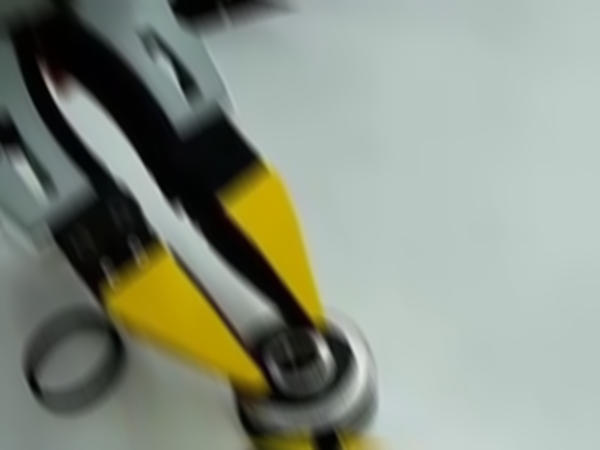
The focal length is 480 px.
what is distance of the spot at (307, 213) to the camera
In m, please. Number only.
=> 0.221
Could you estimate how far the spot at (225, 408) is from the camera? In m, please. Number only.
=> 0.146
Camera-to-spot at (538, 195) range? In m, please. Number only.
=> 0.207
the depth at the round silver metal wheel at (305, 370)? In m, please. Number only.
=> 0.132
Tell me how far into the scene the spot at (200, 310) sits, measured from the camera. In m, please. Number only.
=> 0.119
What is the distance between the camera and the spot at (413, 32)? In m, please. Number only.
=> 0.430
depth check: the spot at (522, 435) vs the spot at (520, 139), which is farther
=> spot at (520, 139)
